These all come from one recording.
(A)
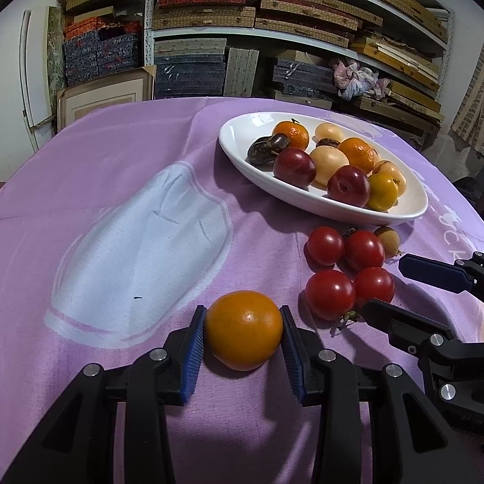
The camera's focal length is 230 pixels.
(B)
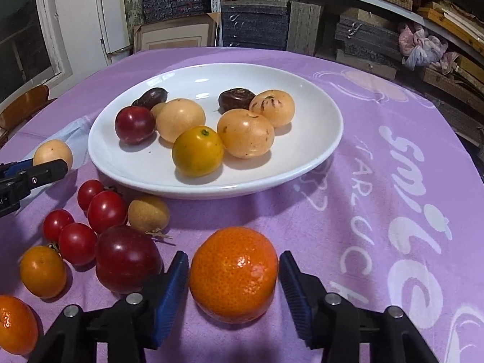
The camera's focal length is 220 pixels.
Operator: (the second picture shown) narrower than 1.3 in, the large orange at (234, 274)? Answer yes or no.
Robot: No.
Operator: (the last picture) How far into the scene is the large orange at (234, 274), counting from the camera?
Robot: 3.8 in.
